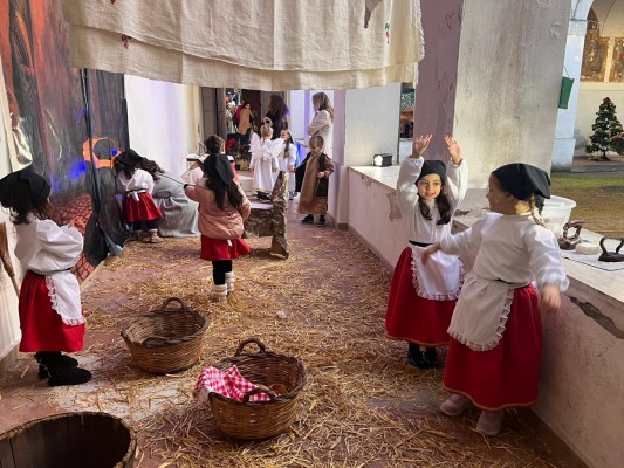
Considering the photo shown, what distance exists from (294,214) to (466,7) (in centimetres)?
617

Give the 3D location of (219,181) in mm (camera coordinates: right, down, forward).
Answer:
(-850, -479, 4784)

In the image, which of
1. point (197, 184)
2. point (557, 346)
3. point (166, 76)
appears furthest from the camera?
point (197, 184)

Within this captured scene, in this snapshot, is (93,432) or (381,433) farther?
(381,433)

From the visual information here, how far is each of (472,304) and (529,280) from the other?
33cm

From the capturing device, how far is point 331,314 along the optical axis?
4824mm

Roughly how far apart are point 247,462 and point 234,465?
69mm

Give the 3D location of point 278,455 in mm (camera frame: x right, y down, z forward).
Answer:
(-184, 1205, 2827)

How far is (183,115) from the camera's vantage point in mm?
12526

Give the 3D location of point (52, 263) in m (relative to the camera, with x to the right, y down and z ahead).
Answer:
(-1.64, 0.19, 3.28)

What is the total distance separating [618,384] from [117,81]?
21.9 ft

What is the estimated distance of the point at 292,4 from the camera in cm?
233

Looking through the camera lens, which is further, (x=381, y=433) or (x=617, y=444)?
(x=381, y=433)

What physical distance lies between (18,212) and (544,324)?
3210 millimetres

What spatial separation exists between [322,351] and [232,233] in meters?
1.52

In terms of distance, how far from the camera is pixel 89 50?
205 cm

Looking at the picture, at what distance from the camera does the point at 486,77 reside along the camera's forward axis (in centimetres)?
390

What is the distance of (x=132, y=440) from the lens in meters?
1.92

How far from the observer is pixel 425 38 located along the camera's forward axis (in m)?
4.33

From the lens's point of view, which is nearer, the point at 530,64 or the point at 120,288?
the point at 530,64

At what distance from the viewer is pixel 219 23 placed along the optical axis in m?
2.22

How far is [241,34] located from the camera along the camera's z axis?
2271mm

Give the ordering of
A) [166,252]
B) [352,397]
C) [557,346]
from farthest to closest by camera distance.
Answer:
[166,252] → [352,397] → [557,346]
